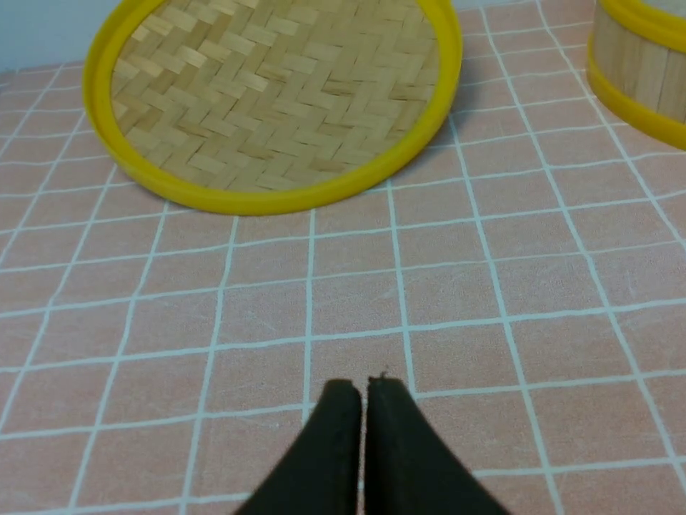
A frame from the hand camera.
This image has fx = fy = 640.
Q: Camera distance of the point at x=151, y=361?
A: 12.1 inches.
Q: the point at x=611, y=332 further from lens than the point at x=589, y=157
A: Nope.
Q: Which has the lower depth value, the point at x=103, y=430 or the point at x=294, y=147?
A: The point at x=103, y=430.
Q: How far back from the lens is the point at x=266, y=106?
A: 17.3 inches.
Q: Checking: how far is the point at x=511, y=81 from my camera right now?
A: 18.3 inches.
